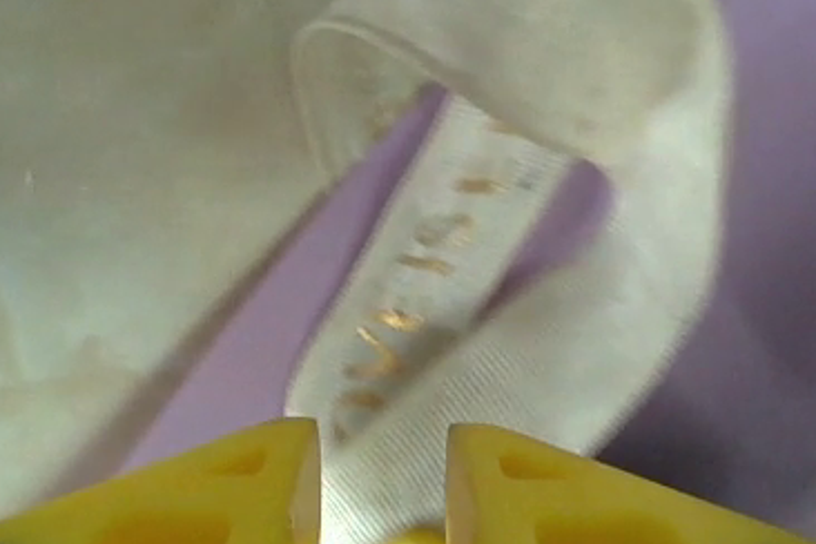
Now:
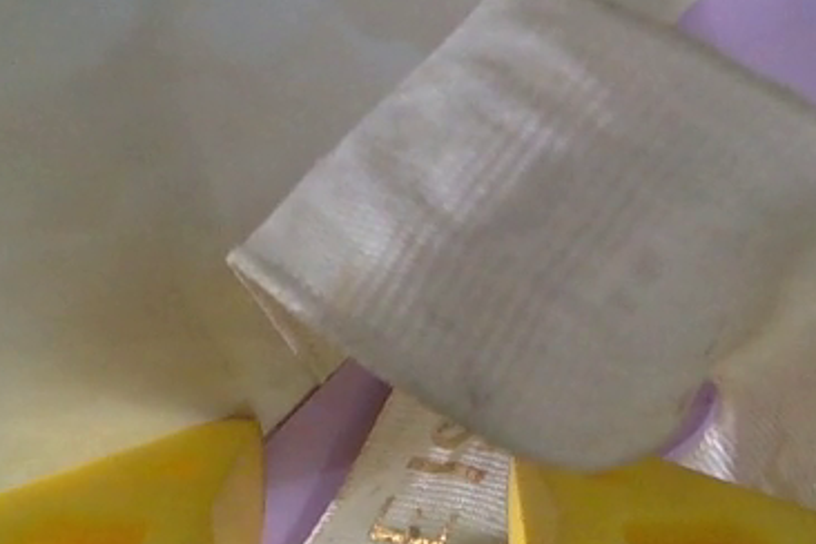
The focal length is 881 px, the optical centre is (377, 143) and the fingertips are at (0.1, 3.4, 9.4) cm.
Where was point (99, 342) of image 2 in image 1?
[194, 140]
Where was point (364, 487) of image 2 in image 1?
[363, 279]
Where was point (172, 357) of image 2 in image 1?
[240, 158]
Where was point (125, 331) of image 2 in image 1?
[213, 132]
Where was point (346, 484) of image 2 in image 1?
[351, 276]
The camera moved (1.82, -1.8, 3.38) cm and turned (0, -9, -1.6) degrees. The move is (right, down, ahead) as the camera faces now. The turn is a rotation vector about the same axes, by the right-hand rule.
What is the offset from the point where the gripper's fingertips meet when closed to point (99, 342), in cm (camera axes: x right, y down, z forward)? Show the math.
Match in image 1: (194, 140)
Lens distortion: small
Without the rotation = (194, 140) rotated by (0, 9, 1.6) degrees = (335, 137)
Shift in x = 335 − 99 = 236 px
Pixels from centre = 335 − 377 = -42 px
Depth = (focal length × move right − pixels from centre × move ahead) ÷ shift = (881 × 1.82 − (-42) × 3.38) ÷ 236 = (1603.42 − (-141.96)) ÷ 236 = 1745.38 ÷ 236 = 7.4 cm
Right of the camera = (x − centre x) × depth ÷ focal length = (99 − 377) × 7.4 ÷ 881 = -2.3 cm
Down from the camera = (y − centre y) × depth ÷ focal length = (342 − 143) × 7.4 ÷ 881 = 1.7 cm
Offset = (right, down, depth) − fingertips = (-2.3, 1.7, 7.4) − (0.1, 3.4, 9.4) = (-2.4, -1.7, -2.0) cm
Is that point where the fingertips would close? no
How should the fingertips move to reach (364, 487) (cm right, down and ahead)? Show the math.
Match in image 1: (363, 279)
Lens distortion: small
Without the rotation = (363, 279) rotated by (0, 9, 1.6) degrees = (498, 282)
Shift in y = 282 − 487 = -205 px
Pixels from centre = 282 − 143 = 139 px
Depth = (focal length × move down − pixels from centre × move ahead) ÷ shift = (881 × (-1.8) − 139 × 3.38) ÷ (-205) = (-1585.8 − 469.82) ÷ (-205) = -2055.62 ÷ (-205) = 10.0 cm
Right of the camera = (x − centre x) × depth ÷ focal length = (364 − 377) × 10.0 ÷ 881 = -0.1 cm
Down from the camera = (y − centre y) × depth ÷ focal length = (487 − 143) × 10.0 ÷ 881 = 3.9 cm
Offset = (right, down, depth) − fingertips = (-0.1, 3.9, 10.0) − (0.1, 3.4, 9.4) = (-0.2, 0.5, 0.6) cm
Is that point where the fingertips would close? yes
